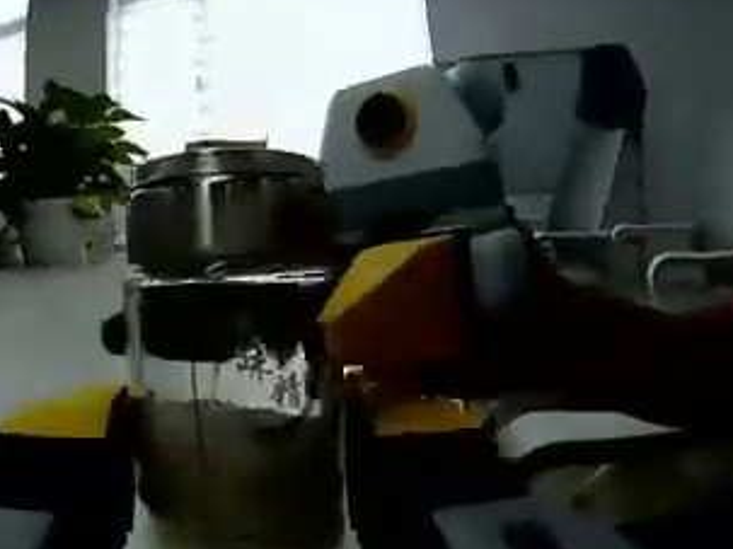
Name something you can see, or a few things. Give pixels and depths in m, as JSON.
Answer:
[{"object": "seasoning bottle", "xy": [233, 361], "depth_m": 0.087}]

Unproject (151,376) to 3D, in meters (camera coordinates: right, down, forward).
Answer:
(-0.040, 0.021, 0.090)

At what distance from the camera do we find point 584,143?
1.88 metres

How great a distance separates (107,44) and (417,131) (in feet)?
9.10

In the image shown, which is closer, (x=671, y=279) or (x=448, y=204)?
(x=448, y=204)

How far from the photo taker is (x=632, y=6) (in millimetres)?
1984

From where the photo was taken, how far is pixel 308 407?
9.4cm

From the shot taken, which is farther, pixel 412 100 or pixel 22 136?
pixel 22 136

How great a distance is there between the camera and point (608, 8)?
2.01 metres

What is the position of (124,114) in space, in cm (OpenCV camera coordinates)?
(-46.2, -30.0, 86.3)

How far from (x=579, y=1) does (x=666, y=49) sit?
50.7 cm

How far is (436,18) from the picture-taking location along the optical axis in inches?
84.18

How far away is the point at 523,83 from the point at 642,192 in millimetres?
711

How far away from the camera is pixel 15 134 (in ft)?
2.52

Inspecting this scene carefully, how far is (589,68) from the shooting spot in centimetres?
191.1

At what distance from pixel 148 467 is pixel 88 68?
289.3 cm

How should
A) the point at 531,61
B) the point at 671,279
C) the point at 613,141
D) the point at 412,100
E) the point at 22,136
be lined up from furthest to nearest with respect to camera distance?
the point at 531,61, the point at 613,141, the point at 671,279, the point at 22,136, the point at 412,100

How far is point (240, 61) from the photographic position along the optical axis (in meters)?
2.31
